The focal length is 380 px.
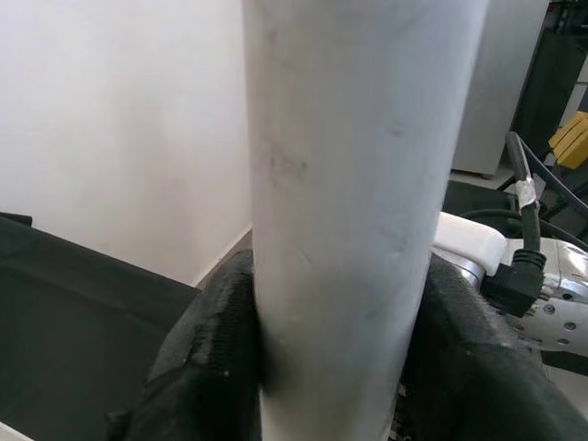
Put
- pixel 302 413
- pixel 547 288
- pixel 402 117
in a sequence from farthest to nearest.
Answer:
1. pixel 547 288
2. pixel 302 413
3. pixel 402 117

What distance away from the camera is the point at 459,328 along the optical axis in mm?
60

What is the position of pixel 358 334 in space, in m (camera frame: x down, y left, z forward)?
(0.019, -0.011, 0.063)

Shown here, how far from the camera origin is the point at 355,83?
0.054 meters

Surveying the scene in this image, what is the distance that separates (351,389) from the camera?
2.80 inches

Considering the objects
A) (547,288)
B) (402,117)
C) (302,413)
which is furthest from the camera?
(547,288)

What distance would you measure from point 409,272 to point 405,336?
0.016 metres

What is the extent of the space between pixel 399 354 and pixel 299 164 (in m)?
0.042

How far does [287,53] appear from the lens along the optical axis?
0.180 feet

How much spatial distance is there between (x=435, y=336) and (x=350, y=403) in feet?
0.075

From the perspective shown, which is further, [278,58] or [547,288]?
[547,288]

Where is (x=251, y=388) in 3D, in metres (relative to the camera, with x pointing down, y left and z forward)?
(0.030, 0.007, 0.067)

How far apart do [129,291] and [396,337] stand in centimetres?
50.0

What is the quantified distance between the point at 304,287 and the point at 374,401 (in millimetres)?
33

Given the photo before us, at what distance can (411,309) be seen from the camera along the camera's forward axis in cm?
6.5

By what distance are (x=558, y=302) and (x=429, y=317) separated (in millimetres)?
200

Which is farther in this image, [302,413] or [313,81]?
[302,413]

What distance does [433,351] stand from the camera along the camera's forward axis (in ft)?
0.212

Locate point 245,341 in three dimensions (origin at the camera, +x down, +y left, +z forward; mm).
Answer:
(21, 8, 65)

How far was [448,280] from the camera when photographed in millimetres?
71

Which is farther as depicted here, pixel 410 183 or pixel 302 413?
pixel 302 413

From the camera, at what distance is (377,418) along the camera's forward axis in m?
0.079

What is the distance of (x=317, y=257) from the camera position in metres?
0.058
